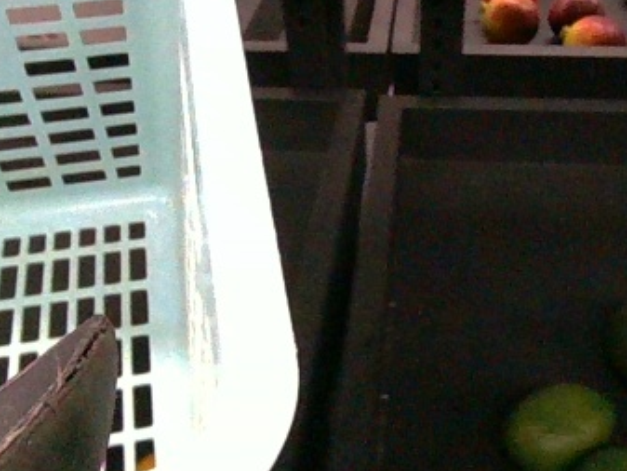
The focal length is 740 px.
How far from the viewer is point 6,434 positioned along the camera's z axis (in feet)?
0.257

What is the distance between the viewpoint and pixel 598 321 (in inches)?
24.24

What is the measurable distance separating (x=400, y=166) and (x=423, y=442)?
0.281 meters

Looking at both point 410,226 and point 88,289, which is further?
point 410,226

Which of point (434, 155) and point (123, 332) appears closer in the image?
point (123, 332)

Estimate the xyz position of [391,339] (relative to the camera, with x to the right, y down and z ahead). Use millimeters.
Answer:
(55, 72, 519)

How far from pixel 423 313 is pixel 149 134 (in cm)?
25.3

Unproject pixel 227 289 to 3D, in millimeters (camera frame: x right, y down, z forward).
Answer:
(-21, 13, 186)

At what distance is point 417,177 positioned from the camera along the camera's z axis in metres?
0.705

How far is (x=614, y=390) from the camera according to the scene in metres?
0.557

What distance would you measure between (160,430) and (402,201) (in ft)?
1.092

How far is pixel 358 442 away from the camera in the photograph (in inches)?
18.12

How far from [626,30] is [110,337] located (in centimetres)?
105.6

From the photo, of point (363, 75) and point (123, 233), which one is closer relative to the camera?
point (123, 233)

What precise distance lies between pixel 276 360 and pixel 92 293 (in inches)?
10.15

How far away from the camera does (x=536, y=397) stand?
0.514 meters

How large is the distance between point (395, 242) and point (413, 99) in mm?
228

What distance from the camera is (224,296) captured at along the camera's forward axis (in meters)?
0.184

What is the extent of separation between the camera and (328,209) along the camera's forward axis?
43.0 centimetres

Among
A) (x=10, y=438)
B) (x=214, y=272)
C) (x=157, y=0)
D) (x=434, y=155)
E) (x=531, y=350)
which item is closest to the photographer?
(x=10, y=438)

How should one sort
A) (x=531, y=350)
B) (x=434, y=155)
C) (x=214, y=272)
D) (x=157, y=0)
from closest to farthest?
(x=214, y=272) → (x=157, y=0) → (x=531, y=350) → (x=434, y=155)

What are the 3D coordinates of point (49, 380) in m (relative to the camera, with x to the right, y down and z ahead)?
(-0.030, 0.016, 0.087)

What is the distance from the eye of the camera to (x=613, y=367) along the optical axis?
1.867 ft
